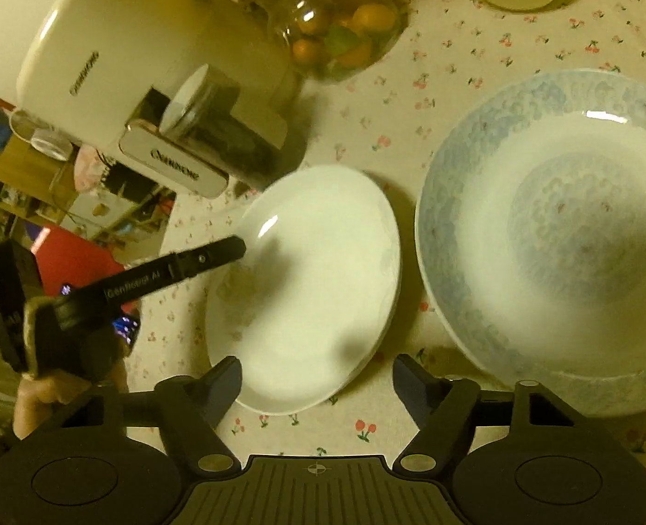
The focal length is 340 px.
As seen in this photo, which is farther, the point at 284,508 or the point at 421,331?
the point at 421,331

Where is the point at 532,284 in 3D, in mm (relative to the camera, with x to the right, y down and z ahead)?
(97, 9, 139)

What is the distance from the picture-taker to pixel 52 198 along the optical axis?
3.374 feet

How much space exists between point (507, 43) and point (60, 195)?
4.642ft

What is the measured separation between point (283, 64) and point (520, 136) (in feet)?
0.88

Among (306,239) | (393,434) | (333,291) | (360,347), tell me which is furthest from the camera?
(306,239)

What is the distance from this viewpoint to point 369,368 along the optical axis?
190 mm

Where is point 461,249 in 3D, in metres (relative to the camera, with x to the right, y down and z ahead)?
(0.069, -0.007, 0.163)

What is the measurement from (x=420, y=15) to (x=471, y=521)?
1.261ft

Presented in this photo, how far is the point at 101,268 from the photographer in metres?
0.52

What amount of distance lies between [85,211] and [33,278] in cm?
115.2

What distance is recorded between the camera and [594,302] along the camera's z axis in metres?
0.12

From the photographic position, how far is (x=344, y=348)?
203mm

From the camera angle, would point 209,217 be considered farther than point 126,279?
Yes

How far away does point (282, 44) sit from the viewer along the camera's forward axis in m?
0.28

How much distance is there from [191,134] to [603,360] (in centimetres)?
29.8

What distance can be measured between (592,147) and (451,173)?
0.09m

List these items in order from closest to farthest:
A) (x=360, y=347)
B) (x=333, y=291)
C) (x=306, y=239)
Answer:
(x=360, y=347) < (x=333, y=291) < (x=306, y=239)

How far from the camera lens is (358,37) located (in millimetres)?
271

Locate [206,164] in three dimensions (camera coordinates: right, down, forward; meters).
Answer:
(-0.106, -0.090, 0.296)

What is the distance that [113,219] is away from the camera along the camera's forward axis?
1135 millimetres

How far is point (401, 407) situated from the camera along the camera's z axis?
0.555ft

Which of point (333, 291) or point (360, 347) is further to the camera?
point (333, 291)
